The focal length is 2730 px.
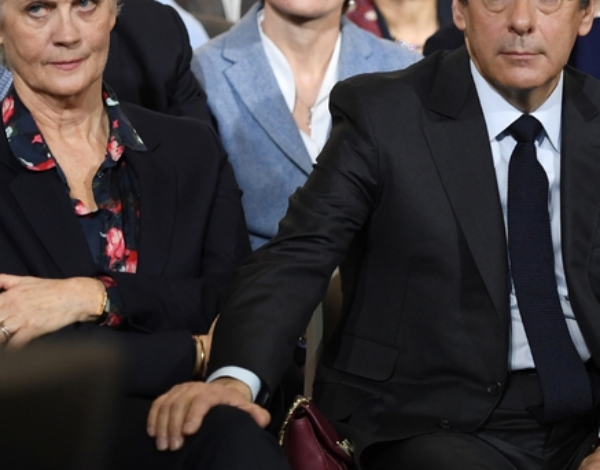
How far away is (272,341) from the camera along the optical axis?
14.8ft

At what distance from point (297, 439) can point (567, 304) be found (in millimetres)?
710

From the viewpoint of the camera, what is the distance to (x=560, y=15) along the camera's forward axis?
198 inches

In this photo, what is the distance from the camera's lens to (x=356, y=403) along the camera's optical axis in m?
4.90

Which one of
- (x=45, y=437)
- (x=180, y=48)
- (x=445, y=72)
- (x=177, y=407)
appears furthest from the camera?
(x=180, y=48)

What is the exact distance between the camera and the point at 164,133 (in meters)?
5.37

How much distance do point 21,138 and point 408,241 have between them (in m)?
0.76

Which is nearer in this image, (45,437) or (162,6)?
(45,437)

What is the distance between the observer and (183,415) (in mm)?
4279

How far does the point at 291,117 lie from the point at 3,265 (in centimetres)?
223

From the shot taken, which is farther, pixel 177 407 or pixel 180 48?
pixel 180 48

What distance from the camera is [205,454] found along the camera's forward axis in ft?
13.5

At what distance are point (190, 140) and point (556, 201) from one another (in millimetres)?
793

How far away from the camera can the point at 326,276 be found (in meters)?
4.76

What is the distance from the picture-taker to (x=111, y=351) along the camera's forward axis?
217 centimetres

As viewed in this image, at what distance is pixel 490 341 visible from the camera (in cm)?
481

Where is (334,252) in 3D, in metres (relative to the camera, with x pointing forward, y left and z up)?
(4.77, -0.06, -0.03)

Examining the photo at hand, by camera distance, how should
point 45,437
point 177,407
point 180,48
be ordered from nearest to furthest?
point 45,437 < point 177,407 < point 180,48

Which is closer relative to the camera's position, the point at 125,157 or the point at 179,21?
the point at 125,157

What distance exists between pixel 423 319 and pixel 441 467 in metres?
0.45

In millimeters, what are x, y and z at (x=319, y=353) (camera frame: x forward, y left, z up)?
(5181, -36, -225)

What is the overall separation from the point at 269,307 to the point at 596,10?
9.81 ft

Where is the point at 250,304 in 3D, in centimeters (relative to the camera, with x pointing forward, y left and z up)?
(459, 8, -12)
